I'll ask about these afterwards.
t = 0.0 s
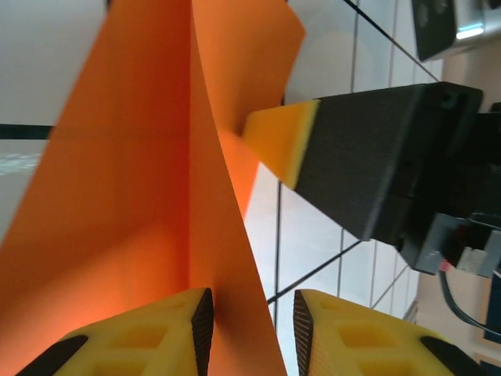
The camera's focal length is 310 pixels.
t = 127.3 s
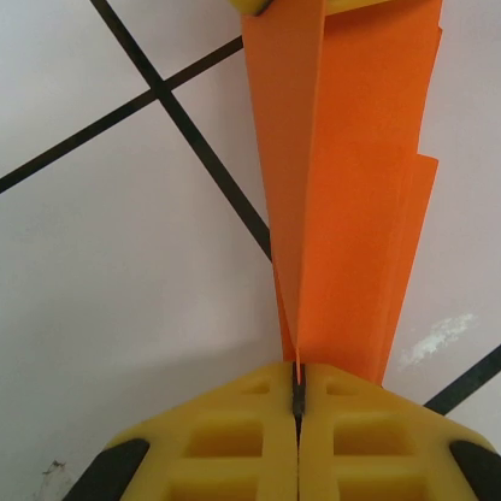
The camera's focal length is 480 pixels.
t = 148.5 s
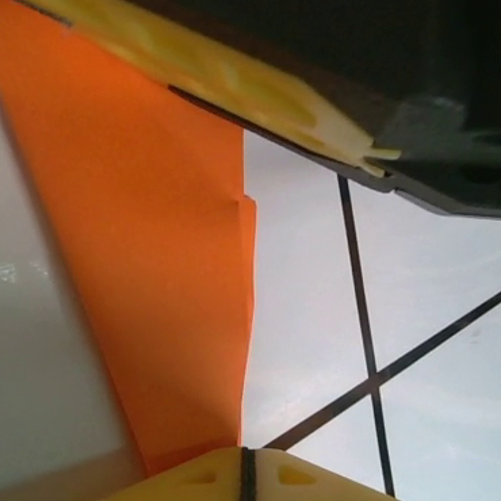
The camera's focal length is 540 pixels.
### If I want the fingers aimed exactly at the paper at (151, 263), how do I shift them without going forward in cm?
left: 1.7, up: 3.5

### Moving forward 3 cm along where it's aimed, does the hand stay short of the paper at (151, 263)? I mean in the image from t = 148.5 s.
Nope

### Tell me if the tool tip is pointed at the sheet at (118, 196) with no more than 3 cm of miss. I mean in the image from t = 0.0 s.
Nope

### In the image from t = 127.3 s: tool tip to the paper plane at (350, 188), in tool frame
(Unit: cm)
right: 1.1, up: 2.9, forward: 3.2

